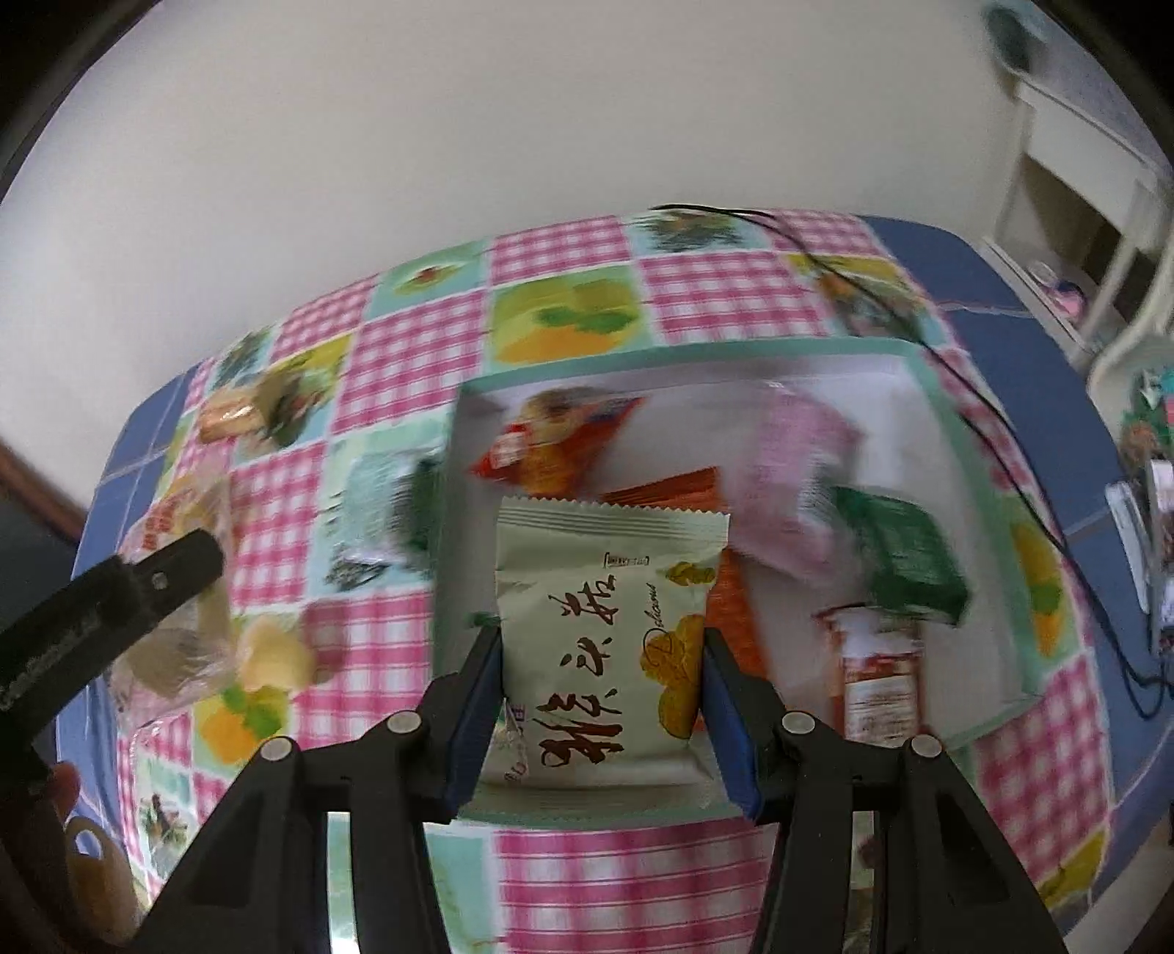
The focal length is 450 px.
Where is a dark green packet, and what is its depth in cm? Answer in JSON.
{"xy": [915, 577], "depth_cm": 14.0}
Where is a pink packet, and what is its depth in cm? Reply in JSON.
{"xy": [780, 501], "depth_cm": 18.0}
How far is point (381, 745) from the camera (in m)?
0.064
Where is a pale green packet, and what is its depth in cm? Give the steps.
Pixel: (601, 588)
Opposite edges: (503, 640), (701, 652)
Span in pixels = sqrt((701 - 503)^2 + (652 - 640)^2) = 198 px
True span ≈ 4.8 cm
Distance = focal length * true span / span in pixels = 450 * 4.8 / 198 = 10.9 cm
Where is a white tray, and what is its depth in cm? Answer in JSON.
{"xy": [919, 452], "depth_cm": 21.9}
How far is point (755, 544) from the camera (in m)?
0.185
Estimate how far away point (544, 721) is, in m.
0.097
